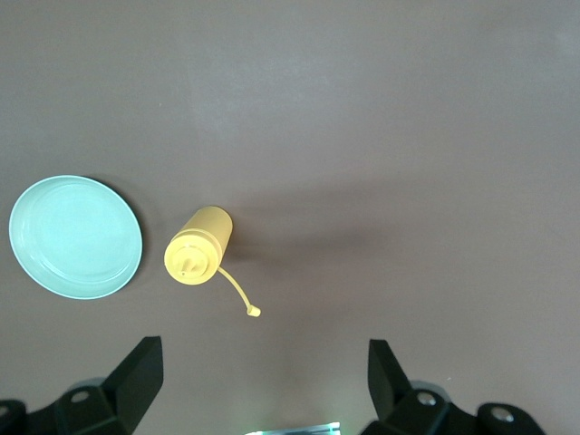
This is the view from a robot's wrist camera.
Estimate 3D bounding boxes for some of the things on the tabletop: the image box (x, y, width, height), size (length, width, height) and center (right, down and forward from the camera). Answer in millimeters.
1. yellow squeeze bottle: [164, 206, 97, 111]; [124, 60, 174]; [-85, 41, 482] mm
2. light blue plate: [9, 176, 133, 123]; [194, 190, 22]; [-331, 33, 551] mm

